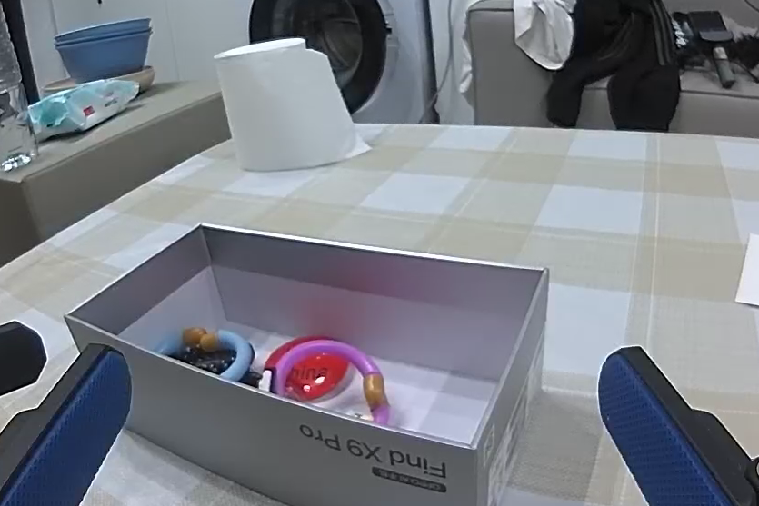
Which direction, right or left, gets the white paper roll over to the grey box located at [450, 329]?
right

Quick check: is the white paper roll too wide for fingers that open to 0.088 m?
Yes

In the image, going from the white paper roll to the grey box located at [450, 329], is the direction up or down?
down

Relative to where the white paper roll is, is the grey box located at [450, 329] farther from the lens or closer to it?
closer

